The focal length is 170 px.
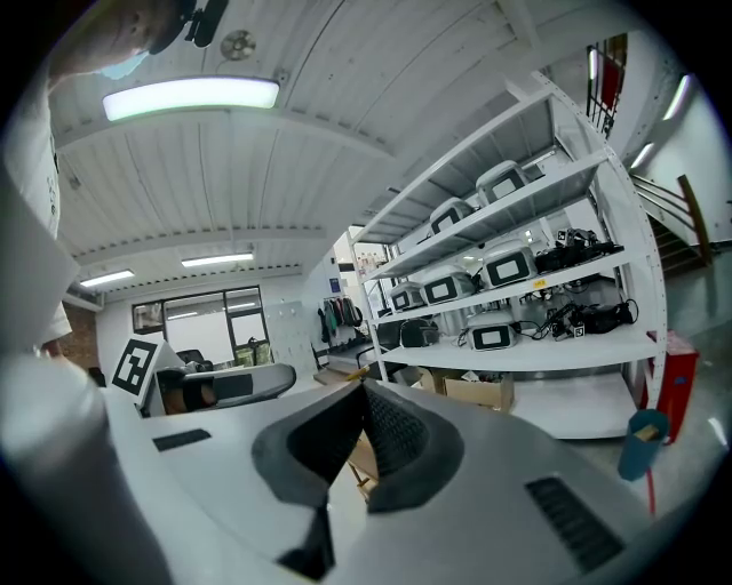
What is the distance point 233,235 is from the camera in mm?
2244

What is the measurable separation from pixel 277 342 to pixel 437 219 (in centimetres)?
386.0

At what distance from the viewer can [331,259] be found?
5346 millimetres

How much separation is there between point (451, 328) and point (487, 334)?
2496 millimetres

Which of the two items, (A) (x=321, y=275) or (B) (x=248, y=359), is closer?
(B) (x=248, y=359)

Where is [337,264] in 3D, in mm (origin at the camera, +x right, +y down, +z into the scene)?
(-850, -1067, 5469)

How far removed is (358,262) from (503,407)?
166.3cm

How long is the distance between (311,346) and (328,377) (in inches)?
46.49

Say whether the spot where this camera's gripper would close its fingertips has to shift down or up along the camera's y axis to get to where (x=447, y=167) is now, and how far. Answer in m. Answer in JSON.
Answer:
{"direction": "up", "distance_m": 0.902}

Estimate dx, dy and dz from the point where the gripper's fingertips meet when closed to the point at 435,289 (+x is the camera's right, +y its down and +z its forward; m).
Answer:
(0.505, -0.110, 1.064)

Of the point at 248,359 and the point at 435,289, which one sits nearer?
the point at 435,289

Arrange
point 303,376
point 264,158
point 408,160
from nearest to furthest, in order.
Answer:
point 264,158, point 408,160, point 303,376

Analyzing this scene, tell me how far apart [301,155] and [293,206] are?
0.885m

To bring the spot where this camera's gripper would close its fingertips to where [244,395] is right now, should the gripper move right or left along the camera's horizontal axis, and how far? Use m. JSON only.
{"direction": "left", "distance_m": 0.095}

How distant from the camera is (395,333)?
2054 millimetres

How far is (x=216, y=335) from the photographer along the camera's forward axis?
3.388 m

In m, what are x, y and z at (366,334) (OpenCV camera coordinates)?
(0.066, 1.155, 5.410)

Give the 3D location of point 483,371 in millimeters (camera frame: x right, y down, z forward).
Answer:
(850, 532, 1047)

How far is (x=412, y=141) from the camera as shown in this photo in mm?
1465

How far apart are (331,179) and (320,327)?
3.593m

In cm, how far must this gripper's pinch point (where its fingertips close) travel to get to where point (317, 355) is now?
463.3

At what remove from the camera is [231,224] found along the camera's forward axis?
2.117m

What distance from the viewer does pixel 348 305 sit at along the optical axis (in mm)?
4821

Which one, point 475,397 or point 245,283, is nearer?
point 475,397

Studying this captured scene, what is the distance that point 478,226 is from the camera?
954mm

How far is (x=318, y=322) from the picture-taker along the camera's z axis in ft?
15.121

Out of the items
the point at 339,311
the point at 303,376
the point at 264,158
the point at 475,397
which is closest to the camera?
the point at 475,397
